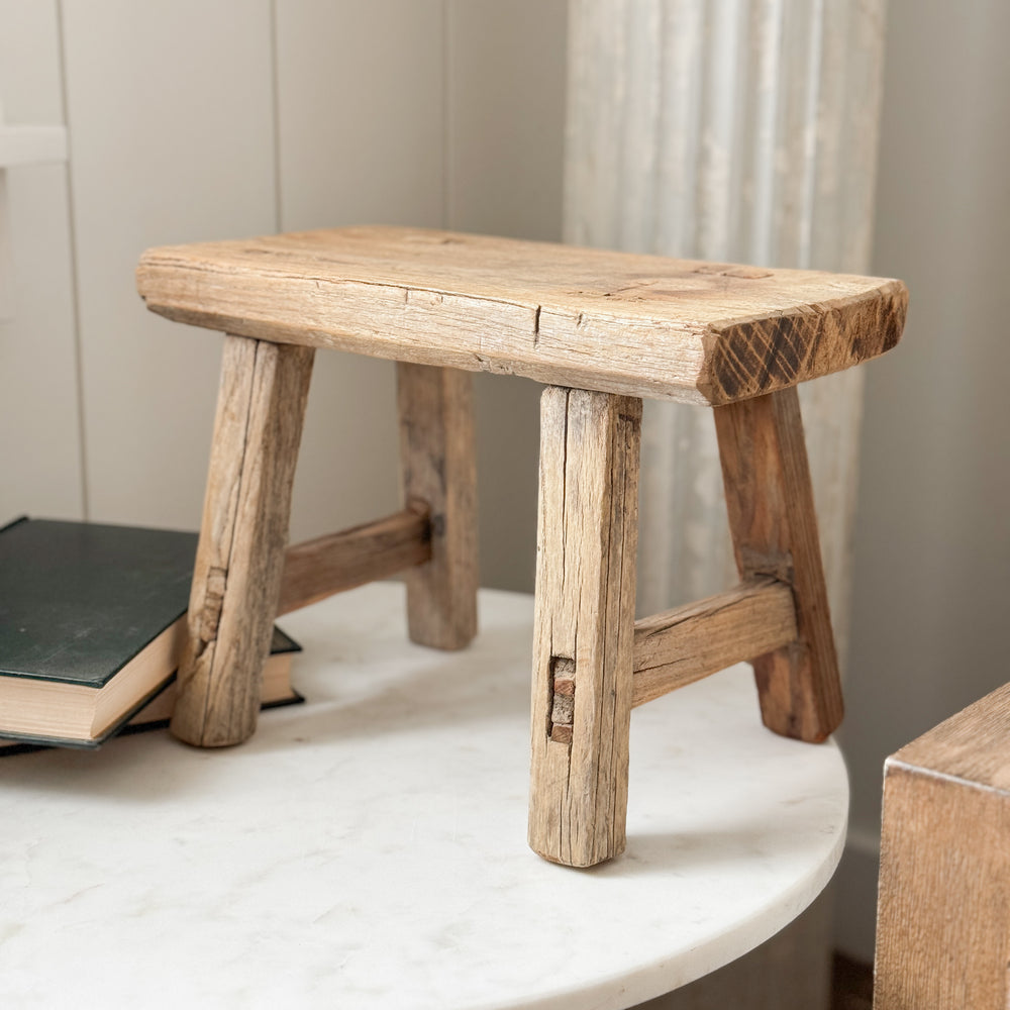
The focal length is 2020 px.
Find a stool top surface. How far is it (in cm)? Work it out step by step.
Pixel: (531, 306)
Edges: (137, 276), (895, 336)
Apparent size = sqrt((895 - 137)^2 + (336 - 276)^2) = 760 px
Physical size: about 27.9 cm
Distance from the camera = focal length * physical size / apparent size = 2020 * 27.9 / 760 = 74.2 cm
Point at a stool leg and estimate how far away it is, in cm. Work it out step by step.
Pixel: (582, 625)
Edges: (578, 864), (590, 395)
Apparent size = sqrt((590 - 578)^2 + (864 - 395)^2) = 469 px
Physical size: about 17.0 cm
Distance from the camera = focal length * physical size / apparent size = 2020 * 17.0 / 469 = 73.2 cm
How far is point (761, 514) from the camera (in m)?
0.851
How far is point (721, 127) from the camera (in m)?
0.994
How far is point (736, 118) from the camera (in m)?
0.989
